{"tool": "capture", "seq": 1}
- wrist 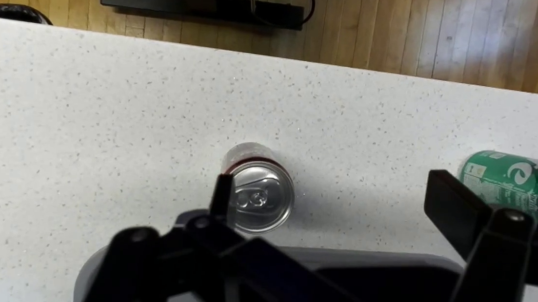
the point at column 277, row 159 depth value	14.1 inches.
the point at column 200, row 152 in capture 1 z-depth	13.6 inches.
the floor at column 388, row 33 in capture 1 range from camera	53.9 inches.
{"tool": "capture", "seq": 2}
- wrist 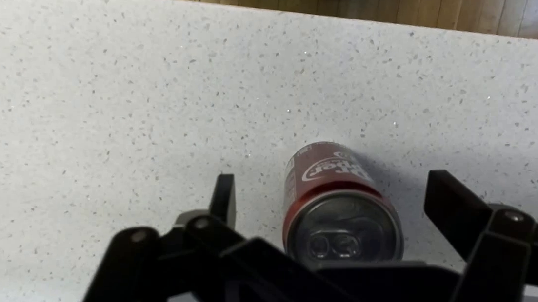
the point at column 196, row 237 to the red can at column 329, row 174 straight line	3.6 inches.
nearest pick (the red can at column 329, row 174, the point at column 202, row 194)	The red can at column 329, row 174.
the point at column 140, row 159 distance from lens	10.5 inches.
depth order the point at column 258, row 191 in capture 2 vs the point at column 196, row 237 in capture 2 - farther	The point at column 258, row 191 in capture 2.
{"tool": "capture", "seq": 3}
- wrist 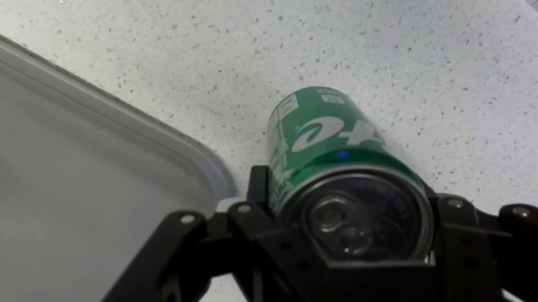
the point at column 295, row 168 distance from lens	4.8 inches.
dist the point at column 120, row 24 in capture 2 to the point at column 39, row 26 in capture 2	2.3 inches.
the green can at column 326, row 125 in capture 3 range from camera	5.5 inches.
